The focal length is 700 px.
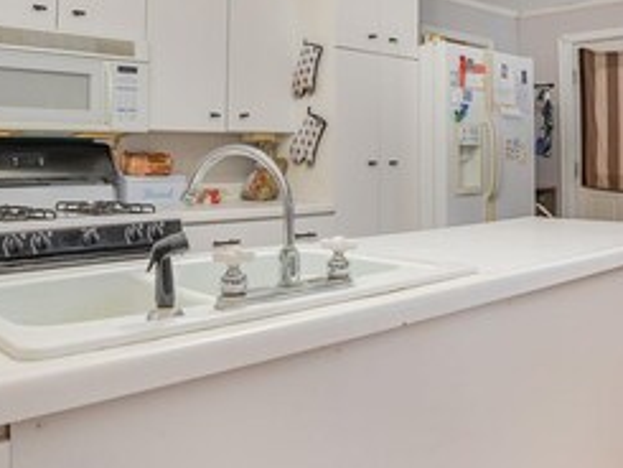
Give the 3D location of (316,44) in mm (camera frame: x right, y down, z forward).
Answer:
(50, -1040, 3772)

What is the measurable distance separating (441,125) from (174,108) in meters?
1.50

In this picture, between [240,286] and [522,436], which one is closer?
[240,286]

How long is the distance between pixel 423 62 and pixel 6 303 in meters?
3.18

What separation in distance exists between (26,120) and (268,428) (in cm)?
240

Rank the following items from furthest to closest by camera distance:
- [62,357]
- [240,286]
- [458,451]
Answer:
[458,451]
[240,286]
[62,357]

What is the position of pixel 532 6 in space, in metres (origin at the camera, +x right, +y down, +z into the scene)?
(1.85, -1.89, 5.51)

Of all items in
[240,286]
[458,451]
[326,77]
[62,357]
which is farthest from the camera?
[326,77]

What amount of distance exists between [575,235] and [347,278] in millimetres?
1124

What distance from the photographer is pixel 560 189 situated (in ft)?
18.3

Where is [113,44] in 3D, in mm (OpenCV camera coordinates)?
(-878, -872, 3260)

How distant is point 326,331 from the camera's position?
1.07 metres

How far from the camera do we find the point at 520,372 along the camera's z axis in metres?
1.47

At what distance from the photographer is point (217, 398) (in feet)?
3.19

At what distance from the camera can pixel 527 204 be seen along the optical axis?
14.8 ft

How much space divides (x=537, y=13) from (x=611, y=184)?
159cm

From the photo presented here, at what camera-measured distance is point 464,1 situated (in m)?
5.26

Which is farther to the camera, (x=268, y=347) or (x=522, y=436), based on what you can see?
(x=522, y=436)

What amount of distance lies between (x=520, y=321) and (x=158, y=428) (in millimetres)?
849

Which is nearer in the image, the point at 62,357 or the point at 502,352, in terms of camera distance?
the point at 62,357

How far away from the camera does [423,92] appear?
13.3 ft

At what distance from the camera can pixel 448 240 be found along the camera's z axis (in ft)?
6.63

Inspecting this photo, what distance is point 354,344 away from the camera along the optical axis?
114 centimetres
